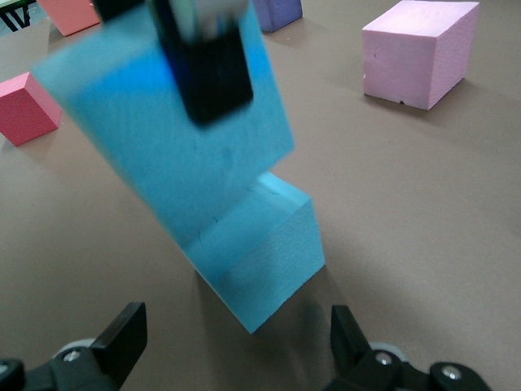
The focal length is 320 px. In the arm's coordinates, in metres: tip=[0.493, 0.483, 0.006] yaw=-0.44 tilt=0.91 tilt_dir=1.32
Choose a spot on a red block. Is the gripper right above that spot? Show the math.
Red block: pixel (29, 113)
Going straight down, the gripper lands at: (241, 311)
Offset right in the picture ~ -0.279 m
Offset up in the picture ~ 0.280 m
Picture right, in the arm's axes = (cos(yaw), sin(yaw)) = (cos(-0.44), sin(-0.44)) = (0.905, -0.426)
Picture up, in the arm's axes = (-sin(yaw), cos(yaw)) = (0.426, 0.905)
Move = offset right * picture right + offset up * picture up = -0.279 * (0.905, -0.426) + 0.280 * (0.426, 0.905) = (-0.133, 0.372) m
New position = tip + move = (0.493, 0.483) + (-0.133, 0.372) = (0.360, 0.855) m
Length of the move = sqrt((-0.133)**2 + 0.372**2) = 0.395 m
Lined up (within 0.02 m)? 0.395 >= 0.02, so no
